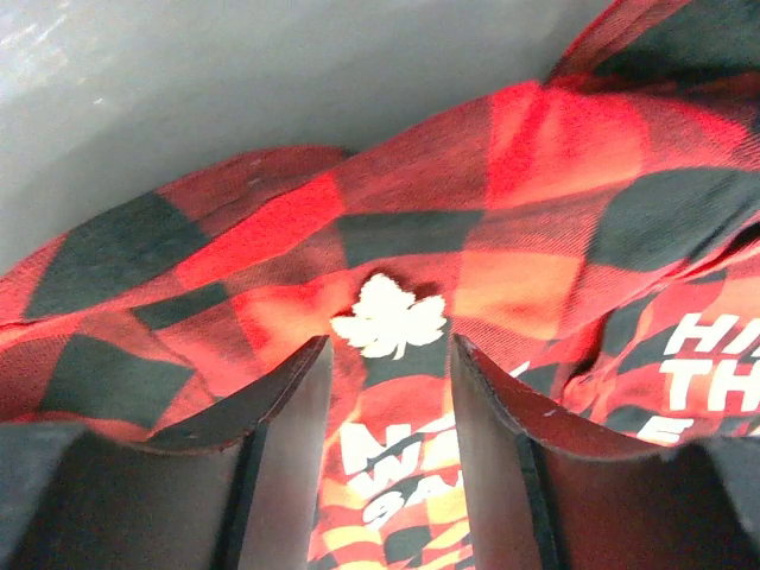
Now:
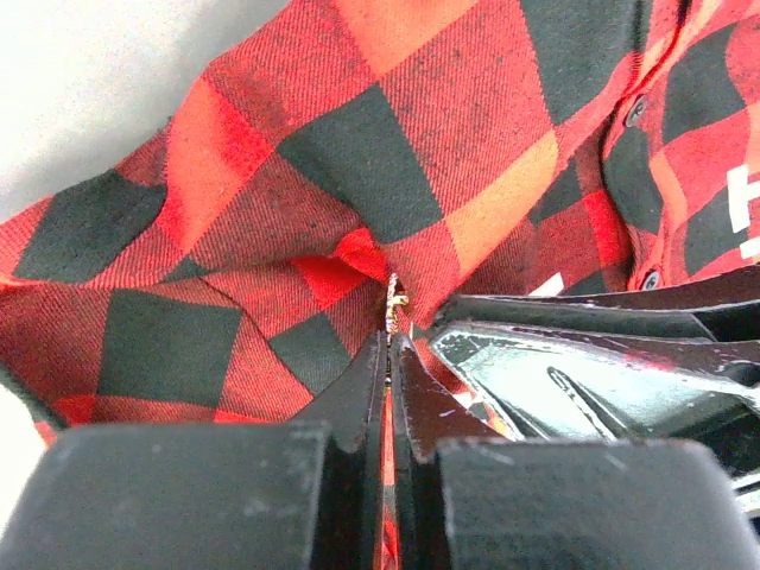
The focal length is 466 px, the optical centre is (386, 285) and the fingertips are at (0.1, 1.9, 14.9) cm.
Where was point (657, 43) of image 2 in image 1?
[705, 257]
